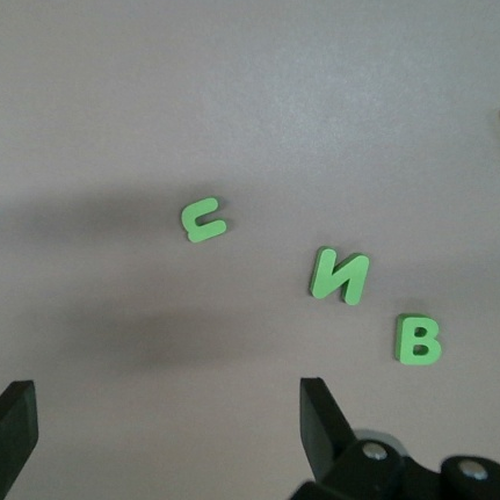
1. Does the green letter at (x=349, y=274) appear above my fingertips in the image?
yes
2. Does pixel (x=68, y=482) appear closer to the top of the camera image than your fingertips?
no
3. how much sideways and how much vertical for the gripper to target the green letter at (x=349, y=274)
4.1 in to the right / 0.6 in up
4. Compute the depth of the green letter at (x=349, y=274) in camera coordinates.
approximately 10.7 in
